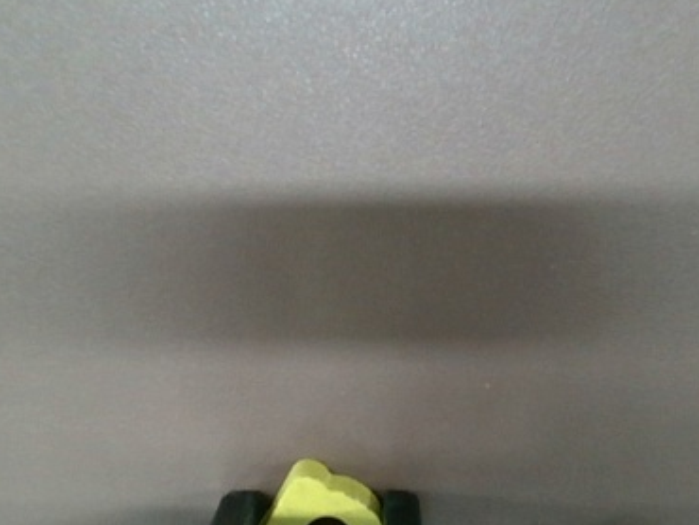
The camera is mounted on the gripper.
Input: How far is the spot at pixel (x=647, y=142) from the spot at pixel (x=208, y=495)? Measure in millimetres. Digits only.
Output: 114
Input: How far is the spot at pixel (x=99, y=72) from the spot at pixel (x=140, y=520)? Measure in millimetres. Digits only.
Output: 93
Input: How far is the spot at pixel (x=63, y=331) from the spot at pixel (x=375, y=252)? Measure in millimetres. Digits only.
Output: 66
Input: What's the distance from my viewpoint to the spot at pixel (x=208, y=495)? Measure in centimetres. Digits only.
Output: 15.6
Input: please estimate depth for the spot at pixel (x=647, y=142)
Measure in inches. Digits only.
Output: 5.4
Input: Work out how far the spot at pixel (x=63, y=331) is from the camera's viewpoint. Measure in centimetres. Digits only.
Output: 15.0
